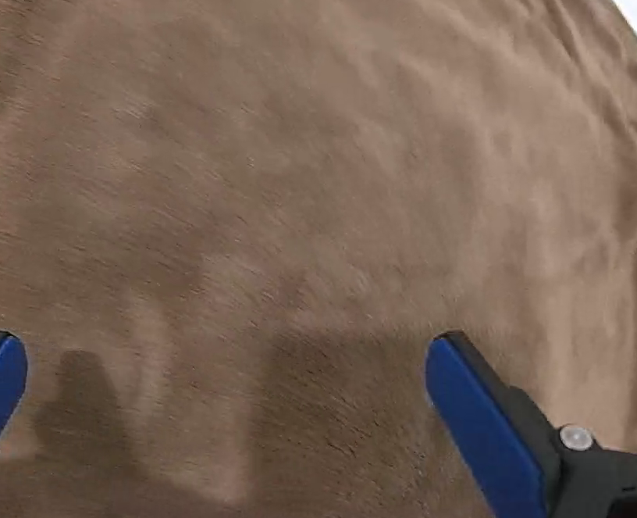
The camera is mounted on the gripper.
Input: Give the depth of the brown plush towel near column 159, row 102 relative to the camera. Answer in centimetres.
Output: The brown plush towel near column 159, row 102 sits about 16.6 centimeters away.
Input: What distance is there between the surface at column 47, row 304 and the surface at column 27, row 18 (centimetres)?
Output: My estimate is 11.4 centimeters.
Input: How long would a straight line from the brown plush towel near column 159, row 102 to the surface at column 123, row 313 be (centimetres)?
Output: Straight line: 7.9 centimeters.
